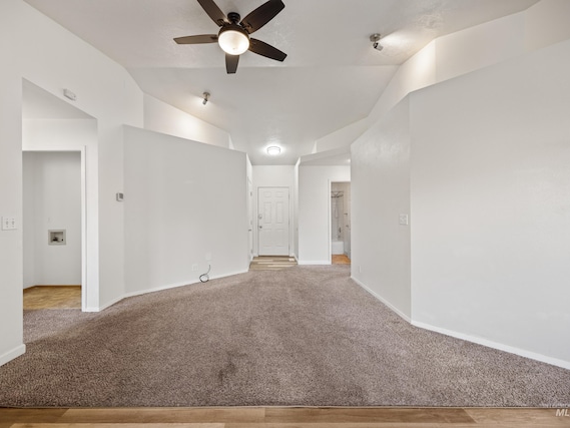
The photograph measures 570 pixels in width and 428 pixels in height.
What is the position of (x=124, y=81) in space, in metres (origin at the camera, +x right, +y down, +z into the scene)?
(-2.26, -1.85, 3.19)

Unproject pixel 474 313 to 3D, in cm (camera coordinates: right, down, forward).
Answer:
(172, 91, 228)

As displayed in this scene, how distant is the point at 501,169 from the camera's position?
218 centimetres

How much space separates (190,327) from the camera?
94.6 inches

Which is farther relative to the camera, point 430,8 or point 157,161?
point 157,161

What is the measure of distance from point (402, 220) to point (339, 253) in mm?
5103

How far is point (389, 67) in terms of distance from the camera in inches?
136

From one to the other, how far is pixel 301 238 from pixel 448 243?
370 cm

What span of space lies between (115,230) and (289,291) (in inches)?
103

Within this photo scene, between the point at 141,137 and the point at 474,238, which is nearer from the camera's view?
the point at 474,238

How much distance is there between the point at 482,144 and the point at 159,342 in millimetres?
3428

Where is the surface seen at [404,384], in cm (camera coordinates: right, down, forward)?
(80, 115, 166)

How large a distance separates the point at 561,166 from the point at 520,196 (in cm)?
31

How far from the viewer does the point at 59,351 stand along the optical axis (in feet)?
6.29

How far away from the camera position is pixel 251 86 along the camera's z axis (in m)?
3.61

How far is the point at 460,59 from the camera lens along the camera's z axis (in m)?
2.71

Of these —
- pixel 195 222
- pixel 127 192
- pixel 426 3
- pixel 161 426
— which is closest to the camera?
pixel 161 426

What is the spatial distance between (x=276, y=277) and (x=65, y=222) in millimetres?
3740

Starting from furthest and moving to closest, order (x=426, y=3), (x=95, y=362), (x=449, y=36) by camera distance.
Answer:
(x=449, y=36), (x=426, y=3), (x=95, y=362)

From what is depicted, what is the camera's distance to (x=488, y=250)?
2233mm

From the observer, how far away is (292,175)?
7326 mm

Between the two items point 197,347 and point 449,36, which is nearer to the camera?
point 197,347

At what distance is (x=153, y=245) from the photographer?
3536 millimetres
